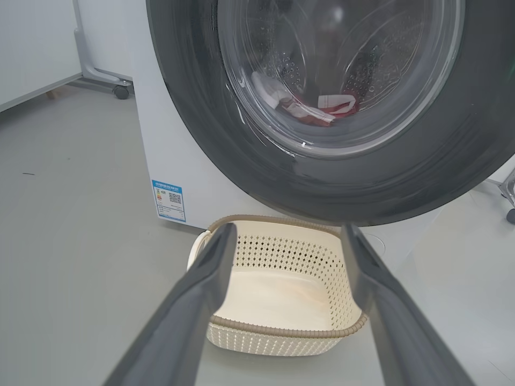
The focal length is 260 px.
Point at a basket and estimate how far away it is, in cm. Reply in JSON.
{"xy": [287, 314], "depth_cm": 49.2}
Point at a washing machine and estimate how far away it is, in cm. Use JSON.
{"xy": [335, 110], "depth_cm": 45.3}
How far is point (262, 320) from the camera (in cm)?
47.3
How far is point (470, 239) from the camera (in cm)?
81.3
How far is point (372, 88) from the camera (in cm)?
41.1
